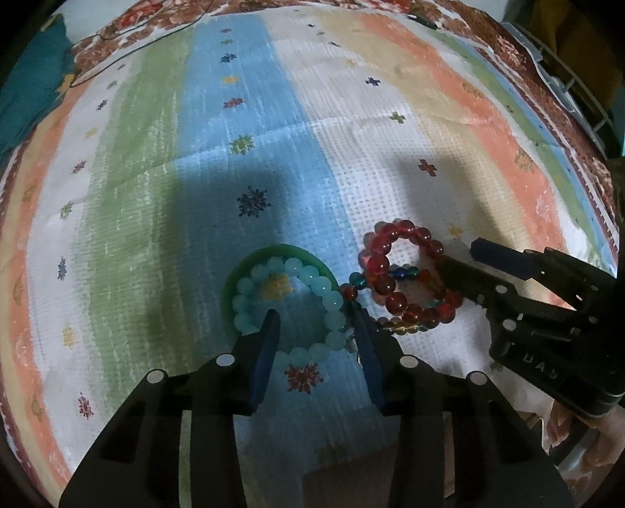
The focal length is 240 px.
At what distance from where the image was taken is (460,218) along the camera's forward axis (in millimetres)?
168

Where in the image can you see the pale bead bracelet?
(312, 285)

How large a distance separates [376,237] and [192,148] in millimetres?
161

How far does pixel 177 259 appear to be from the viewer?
0.457 ft

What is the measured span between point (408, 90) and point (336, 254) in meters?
0.217

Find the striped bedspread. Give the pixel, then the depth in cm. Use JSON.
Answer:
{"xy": [273, 117], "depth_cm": 17.8}

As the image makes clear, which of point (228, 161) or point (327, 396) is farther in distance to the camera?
point (228, 161)

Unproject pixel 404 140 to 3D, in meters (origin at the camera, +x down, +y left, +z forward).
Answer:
(-0.103, -0.077, 0.183)

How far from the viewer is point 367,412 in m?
0.126

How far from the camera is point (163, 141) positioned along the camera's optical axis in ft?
0.536

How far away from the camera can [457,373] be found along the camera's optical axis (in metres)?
0.136

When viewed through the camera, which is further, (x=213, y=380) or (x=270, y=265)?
(x=270, y=265)

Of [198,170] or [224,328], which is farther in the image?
[198,170]

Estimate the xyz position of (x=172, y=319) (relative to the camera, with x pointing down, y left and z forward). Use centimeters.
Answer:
(3.8, 9.0, 12.8)

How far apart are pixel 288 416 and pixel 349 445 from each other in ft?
0.149

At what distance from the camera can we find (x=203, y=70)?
0.643 ft

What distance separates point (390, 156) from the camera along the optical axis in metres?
0.175

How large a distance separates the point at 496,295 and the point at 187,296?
0.177m

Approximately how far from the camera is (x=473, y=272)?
12.3cm
